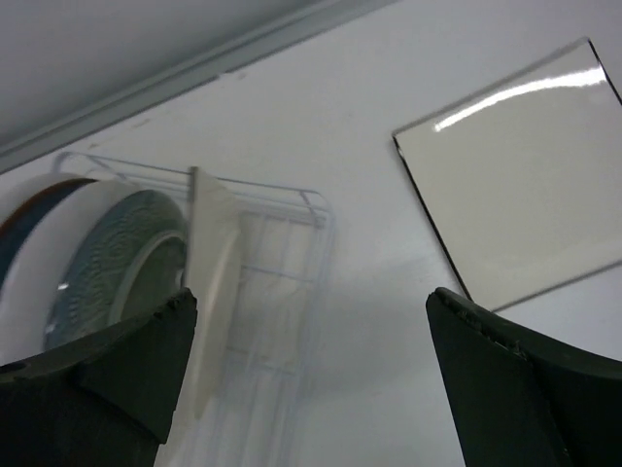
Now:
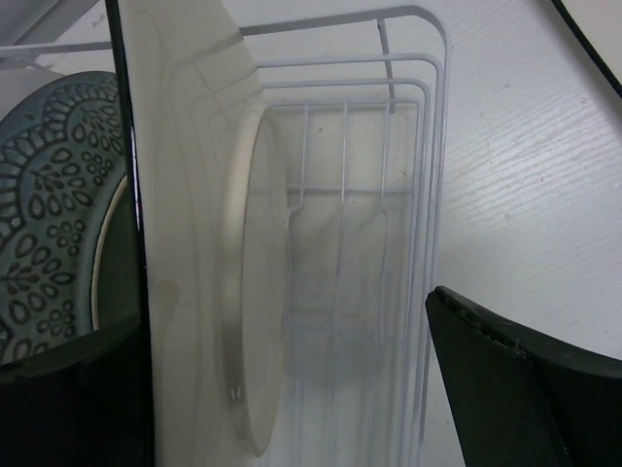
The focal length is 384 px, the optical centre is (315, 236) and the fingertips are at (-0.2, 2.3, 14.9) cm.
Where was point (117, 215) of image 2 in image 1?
[139, 271]
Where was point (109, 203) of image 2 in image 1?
[137, 265]
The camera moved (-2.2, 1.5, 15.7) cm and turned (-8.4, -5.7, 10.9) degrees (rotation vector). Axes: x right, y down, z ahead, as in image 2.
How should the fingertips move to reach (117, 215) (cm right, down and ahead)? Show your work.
Same point in image 1: (139, 271)
Lens distortion: small
Without the rotation = (139, 271) rotated by (8.4, 5.7, -10.9) degrees = (188, 242)
Parallax in x = 188 - 117 = 71 px
Pixels from centre = 188 - 315 = -127 px
Depth = (focal length * move right - pixels from centre * move ahead) / parallax = (384 * (-2.2) - (-127) * 15.7) / 71 = (-844.8 - (-1993.9)) / 71 = 1149.1 / 71 = 16.2 cm
Right of the camera = (x - centre x) * depth / focal length = (117 - 315) * 16.2 / 384 = -8.4 cm
Down from the camera = (y - centre y) * depth / focal length = (215 - 236) * 16.2 / 384 = -0.9 cm
Offset = (right, down, depth) - fingertips = (-8.4, -0.9, 16.2) - (-0.2, 2.3, 14.9) = (-8.2, -3.2, 1.3) cm
Is that point where the fingertips would close? no
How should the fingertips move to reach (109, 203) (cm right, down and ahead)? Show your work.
Same point in image 1: (137, 265)
Lens distortion: small
Without the rotation = (137, 265) rotated by (8.4, 5.7, -10.9) degrees = (185, 237)
Parallax in x = 185 - 109 = 76 px
Pixels from centre = 185 - 315 = -130 px
Depth = (focal length * move right - pixels from centre * move ahead) / parallax = (384 * (-2.2) - (-130) * 15.7) / 76 = (-844.8 - (-2041)) / 76 = 1196.2 / 76 = 15.7 cm
Right of the camera = (x - centre x) * depth / focal length = (109 - 315) * 15.7 / 384 = -8.4 cm
Down from the camera = (y - centre y) * depth / focal length = (203 - 236) * 15.7 / 384 = -1.3 cm
Offset = (right, down, depth) - fingertips = (-8.4, -1.3, 15.7) - (-0.2, 2.3, 14.9) = (-8.2, -3.6, 0.8) cm
Is that point where the fingertips would close? no
